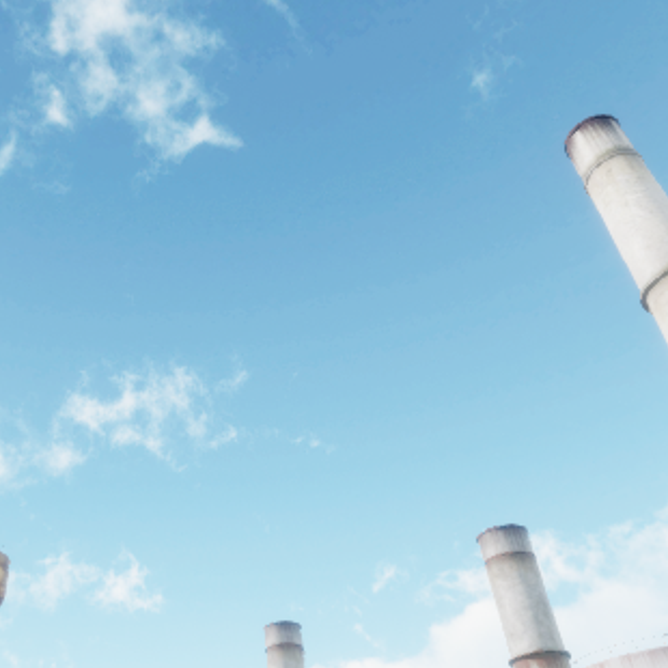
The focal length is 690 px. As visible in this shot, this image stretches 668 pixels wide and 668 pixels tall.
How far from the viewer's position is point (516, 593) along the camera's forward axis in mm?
75491

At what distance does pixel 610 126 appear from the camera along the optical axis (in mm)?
30492

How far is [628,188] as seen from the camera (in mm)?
28060

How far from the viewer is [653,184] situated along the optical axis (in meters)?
28.1

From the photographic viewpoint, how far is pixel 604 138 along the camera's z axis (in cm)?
2997
